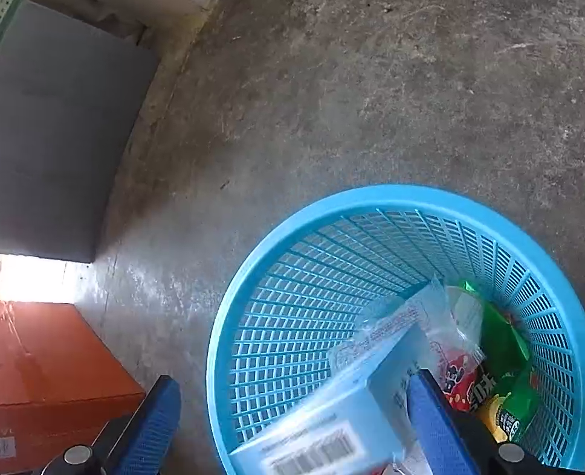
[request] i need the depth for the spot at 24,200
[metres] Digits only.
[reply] 0.657
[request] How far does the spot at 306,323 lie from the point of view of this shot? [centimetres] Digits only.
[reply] 28.8
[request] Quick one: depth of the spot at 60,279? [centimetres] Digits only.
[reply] 95.5
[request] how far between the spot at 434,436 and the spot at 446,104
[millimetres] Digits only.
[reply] 408
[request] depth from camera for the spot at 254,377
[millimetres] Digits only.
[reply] 258
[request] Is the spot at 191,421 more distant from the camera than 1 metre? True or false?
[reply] false
